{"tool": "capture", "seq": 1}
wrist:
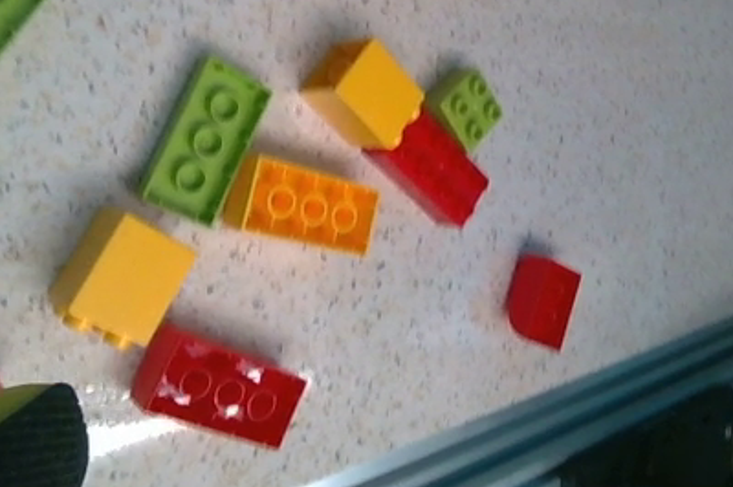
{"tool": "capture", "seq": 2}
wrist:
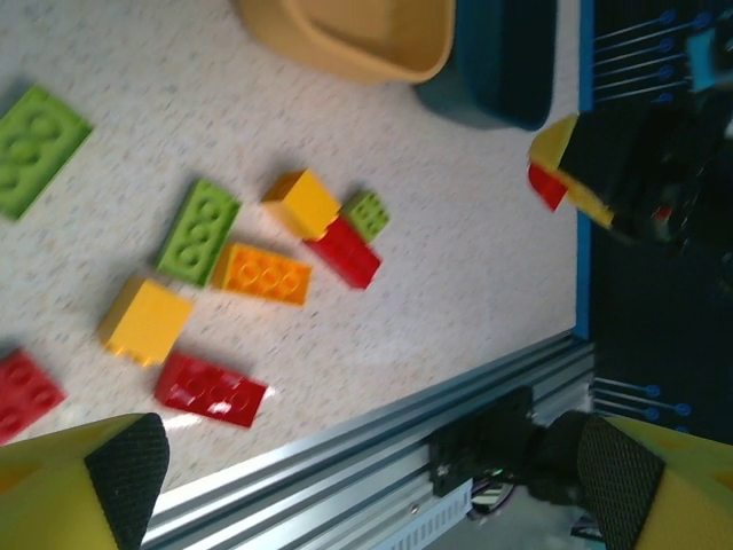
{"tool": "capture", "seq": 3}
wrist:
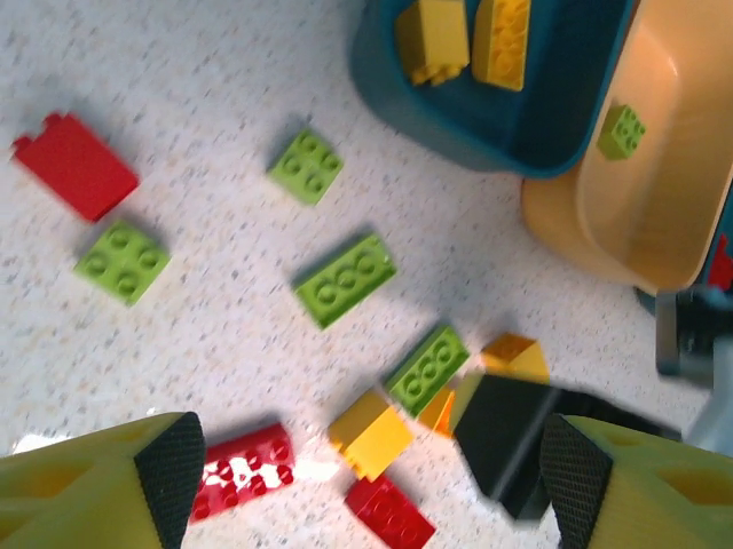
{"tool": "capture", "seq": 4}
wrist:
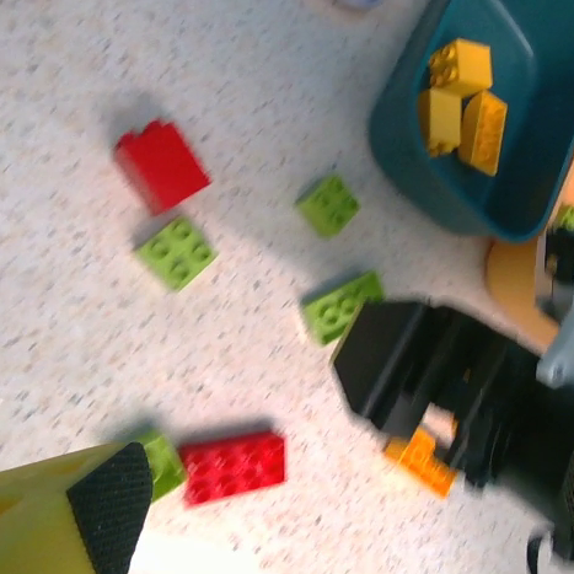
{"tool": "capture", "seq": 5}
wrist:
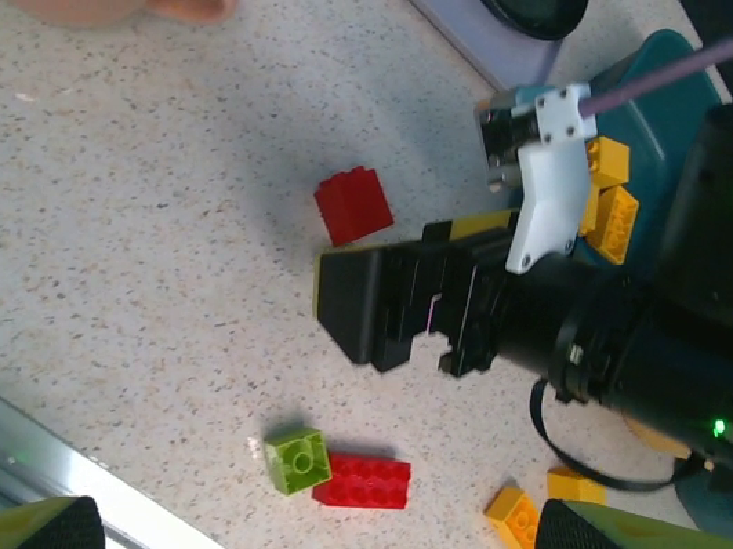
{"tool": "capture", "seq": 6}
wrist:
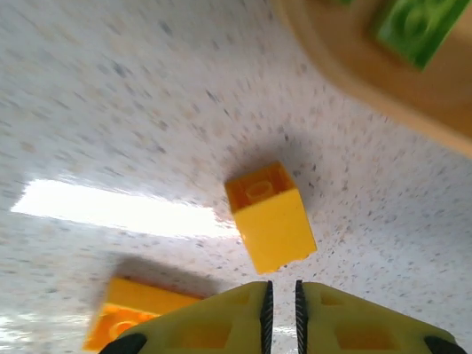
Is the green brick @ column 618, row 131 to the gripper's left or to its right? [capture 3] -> Right.
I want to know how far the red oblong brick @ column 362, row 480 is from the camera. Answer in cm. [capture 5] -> 34.8 cm.
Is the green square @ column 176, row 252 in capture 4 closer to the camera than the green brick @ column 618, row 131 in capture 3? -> Yes.
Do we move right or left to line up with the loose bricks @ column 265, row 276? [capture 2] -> Left.
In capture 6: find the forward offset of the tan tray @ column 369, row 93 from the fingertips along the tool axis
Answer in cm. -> 4.0 cm.
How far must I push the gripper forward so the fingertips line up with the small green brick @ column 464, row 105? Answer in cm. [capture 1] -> 26.4 cm.
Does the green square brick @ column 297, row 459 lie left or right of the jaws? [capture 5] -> Left.
